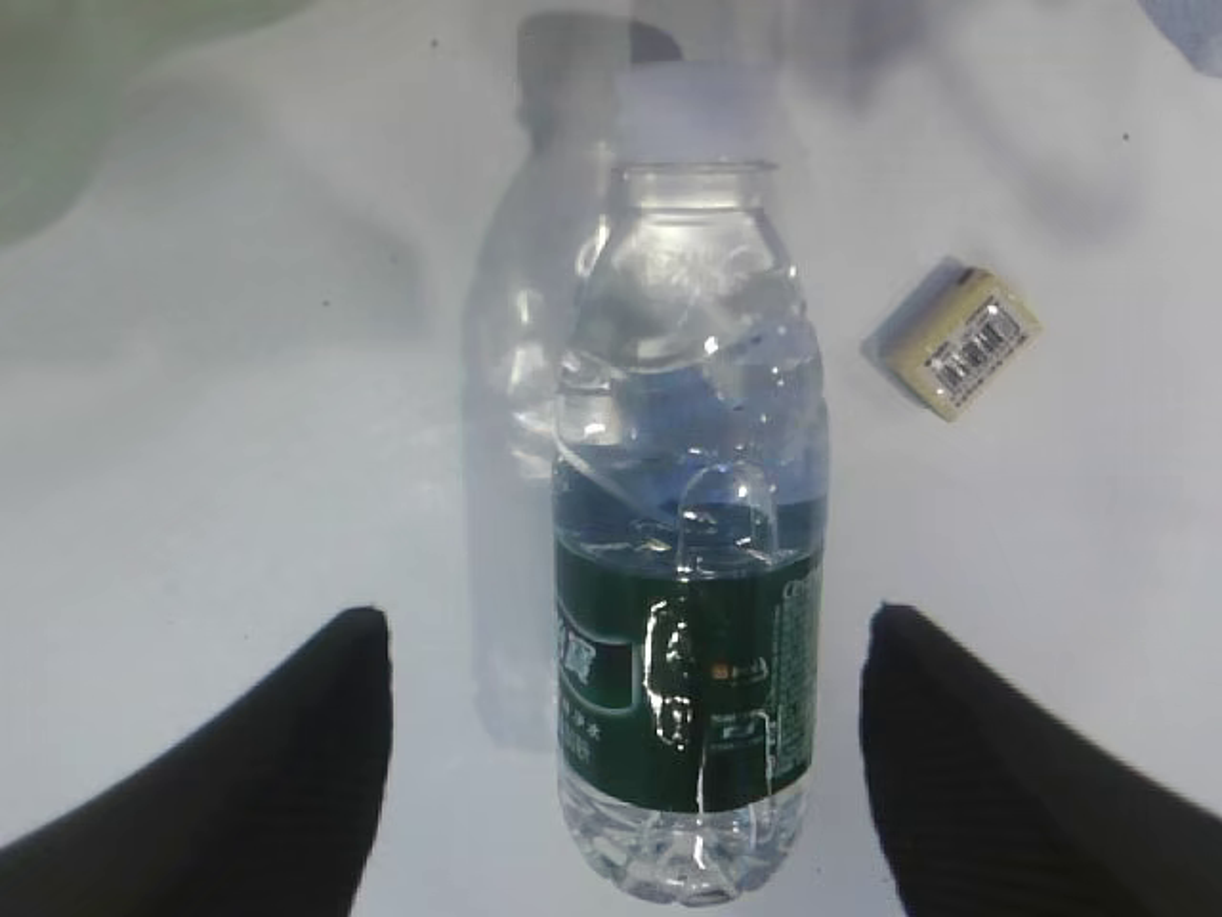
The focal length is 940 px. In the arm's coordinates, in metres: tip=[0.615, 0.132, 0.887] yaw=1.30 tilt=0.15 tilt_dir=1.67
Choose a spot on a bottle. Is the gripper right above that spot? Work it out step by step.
Bottle: at (692, 650)
Where the gripper would land: (576, 475)
Gap right in the image ~ 0.021 m
Gap up in the image ~ -0.032 m
Image right, in the arm's axes = (cos(yaw), sin(yaw)) = (cos(1.30), sin(1.30)) = (0.267, 0.964)
Image up, in the arm's axes = (-sin(yaw), cos(yaw)) = (-0.964, 0.267)
Move = gap right * image right + gap up * image up = 0.021 * (0.267, 0.964) + (-0.032) * (-0.964, 0.267) = (0.036, 0.012) m
Goal = tip + move = (0.615, 0.132) + (0.036, 0.012) = (0.651, 0.144) m
Distance to move = sqrt(0.036**2 + 0.012**2) = 0.038 m
Lined up (within 0.02 m)? 0.038 >= 0.02, so no
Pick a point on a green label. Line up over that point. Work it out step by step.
Green label: at (627, 639)
Where the gripper would land: (576, 475)
Gap right in the image ~ 0.009 m
Gap up in the image ~ -0.032 m
Image right, in the arm's axes = (cos(yaw), sin(yaw)) = (cos(1.30), sin(1.30)) = (0.267, 0.964)
Image up, in the arm's axes = (-sin(yaw), cos(yaw)) = (-0.964, 0.267)
Move = gap right * image right + gap up * image up = 0.009 * (0.267, 0.964) + (-0.032) * (-0.964, 0.267) = (0.033, 0.000) m
Goal = tip + move = (0.615, 0.132) + (0.033, 0.000) = (0.648, 0.132) m
Distance to move = sqrt(0.033**2 + 0.000**2) = 0.033 m
Lined up already (within 0.02 m)? 0.033 >= 0.02, so no
